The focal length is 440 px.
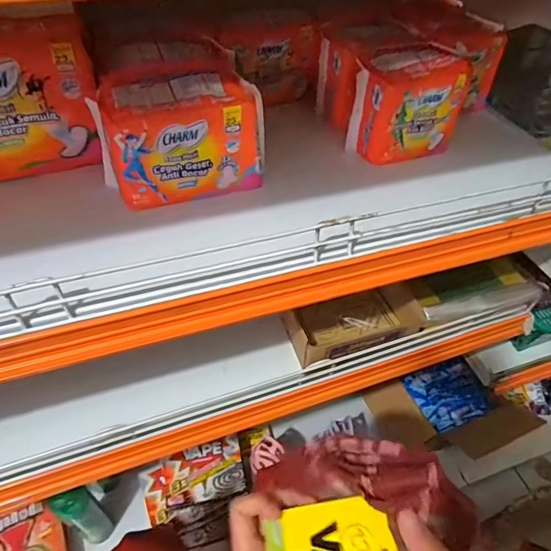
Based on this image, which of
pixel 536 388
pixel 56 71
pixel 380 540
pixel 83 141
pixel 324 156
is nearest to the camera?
pixel 380 540

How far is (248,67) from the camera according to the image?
0.54m

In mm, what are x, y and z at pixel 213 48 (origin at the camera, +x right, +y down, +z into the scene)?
(-64, -235, 456)

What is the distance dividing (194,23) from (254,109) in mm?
164

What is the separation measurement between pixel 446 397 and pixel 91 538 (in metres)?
0.70

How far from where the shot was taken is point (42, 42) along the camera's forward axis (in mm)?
365

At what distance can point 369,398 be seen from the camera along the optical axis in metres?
0.92

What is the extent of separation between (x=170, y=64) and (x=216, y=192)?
130 millimetres

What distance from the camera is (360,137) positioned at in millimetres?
487

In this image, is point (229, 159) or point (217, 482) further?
point (217, 482)

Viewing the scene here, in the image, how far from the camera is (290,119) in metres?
0.59

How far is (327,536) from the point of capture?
0.995 ft

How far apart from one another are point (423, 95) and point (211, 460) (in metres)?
0.67

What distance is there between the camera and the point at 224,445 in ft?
2.64

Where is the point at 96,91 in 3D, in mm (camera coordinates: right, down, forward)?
(-164, -169, 404)

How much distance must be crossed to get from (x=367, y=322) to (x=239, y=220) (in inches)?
8.91

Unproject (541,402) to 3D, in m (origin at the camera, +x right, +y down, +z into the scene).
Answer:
(0.581, 0.278, 0.963)

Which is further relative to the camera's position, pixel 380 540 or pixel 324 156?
pixel 324 156

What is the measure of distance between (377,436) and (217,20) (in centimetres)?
81.6

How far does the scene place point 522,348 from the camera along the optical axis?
0.76 m

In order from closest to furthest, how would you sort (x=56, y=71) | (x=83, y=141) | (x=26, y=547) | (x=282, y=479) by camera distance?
(x=282, y=479), (x=56, y=71), (x=83, y=141), (x=26, y=547)

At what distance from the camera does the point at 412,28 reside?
51.8 centimetres
